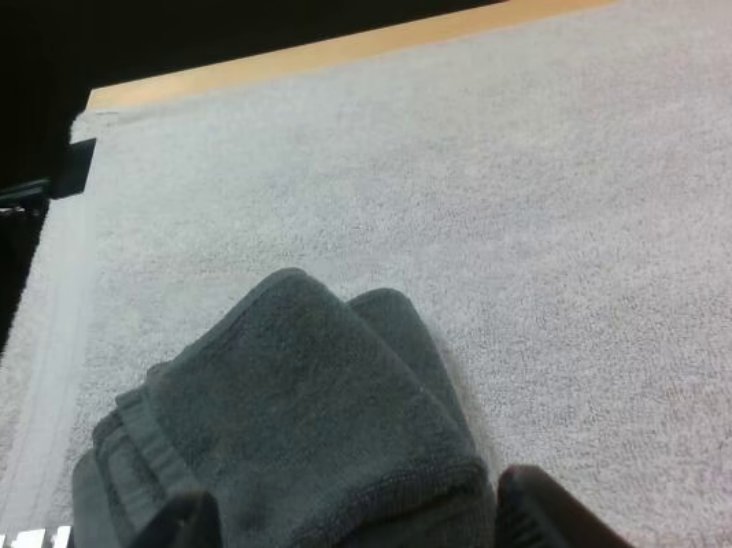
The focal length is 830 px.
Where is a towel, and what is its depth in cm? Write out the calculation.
Pixel: (313, 411)
Edges: (72, 486), (455, 400)
Size in pixels = √((455 − 72)² + (486 − 400)²) = 393 px
Actual size ≈ 16.8 cm
Depth = focal length × actual size / size in pixels = 830 × 16.8 / 393 = 35.5 cm
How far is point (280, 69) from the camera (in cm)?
62.6
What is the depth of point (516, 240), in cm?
44.0
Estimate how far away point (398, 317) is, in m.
0.383
